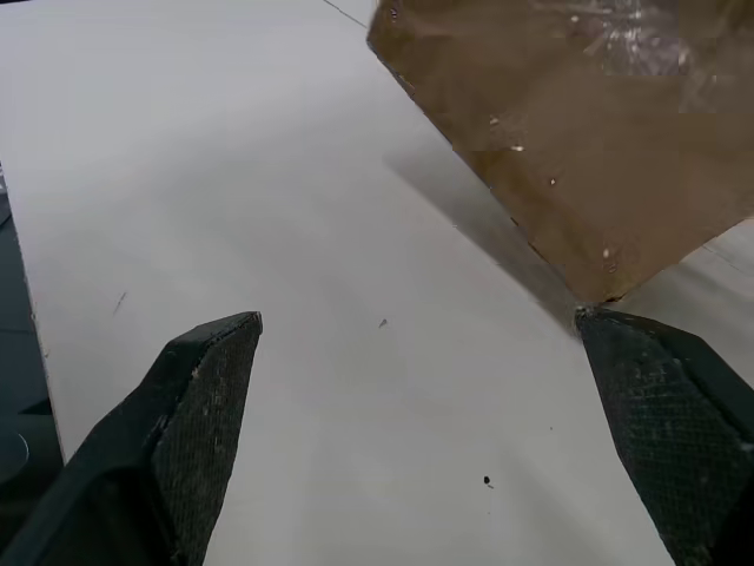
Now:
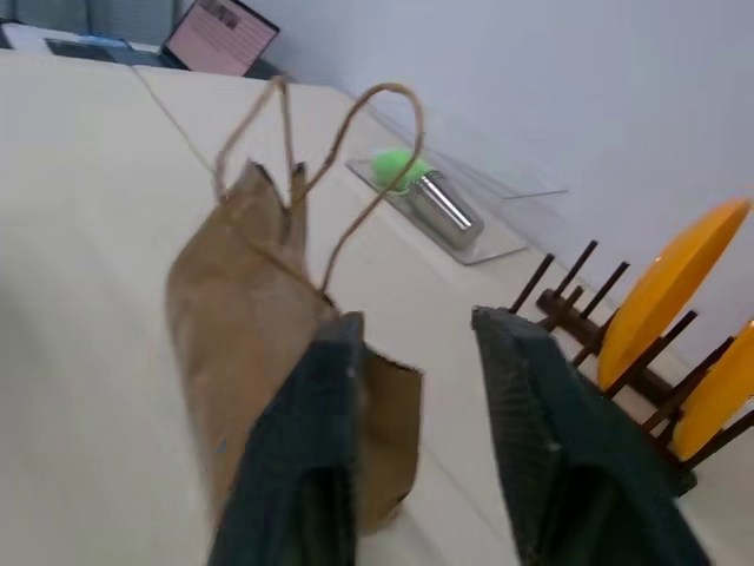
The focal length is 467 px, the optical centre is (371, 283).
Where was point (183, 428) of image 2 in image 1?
[449, 222]
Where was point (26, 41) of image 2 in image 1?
out of view
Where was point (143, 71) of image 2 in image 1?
out of view
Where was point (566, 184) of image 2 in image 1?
out of view
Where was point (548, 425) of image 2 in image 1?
on the gripper
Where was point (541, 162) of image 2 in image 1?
out of view
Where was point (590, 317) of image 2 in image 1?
out of view
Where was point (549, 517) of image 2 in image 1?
on the gripper
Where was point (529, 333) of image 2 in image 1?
on the gripper
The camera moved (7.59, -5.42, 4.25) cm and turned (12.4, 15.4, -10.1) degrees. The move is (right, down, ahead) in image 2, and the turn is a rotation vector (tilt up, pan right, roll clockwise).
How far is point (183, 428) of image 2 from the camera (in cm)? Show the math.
In image 1: (449, 222)
Lens distortion: small
With the camera's turn undone = (449, 222) rotated by (-12.4, -15.4, 10.1) degrees = (323, 327)
Disparity in x = 323 − 183 = 140 px
Pixels from centre = 323 − 371 = -48 px
Depth = (focal length × move right − pixels from centre × move ahead) / disparity = (467 × 7.59 − (-48) × 4.25) / 140 = (3544.53 − (-204)) / 140 = 3748.53 / 140 = 26.8 cm
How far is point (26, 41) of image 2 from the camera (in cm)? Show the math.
In image 1: out of view, so can't triangulate
Depth ≈ 100.5 cm
